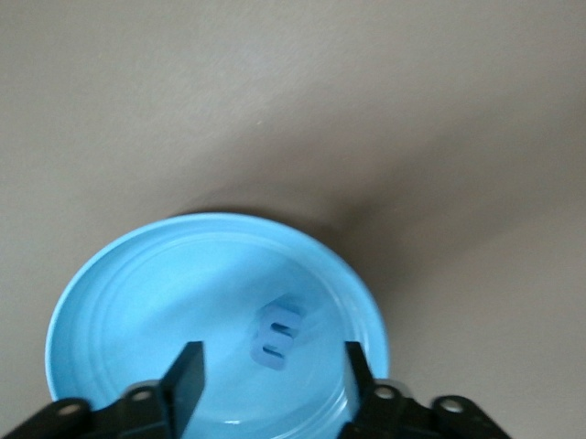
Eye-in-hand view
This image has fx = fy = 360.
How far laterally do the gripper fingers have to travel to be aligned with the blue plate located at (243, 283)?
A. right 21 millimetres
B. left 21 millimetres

B.

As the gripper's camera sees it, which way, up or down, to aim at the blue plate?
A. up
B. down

A.

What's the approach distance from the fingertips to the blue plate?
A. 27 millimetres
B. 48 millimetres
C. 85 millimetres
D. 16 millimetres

B.

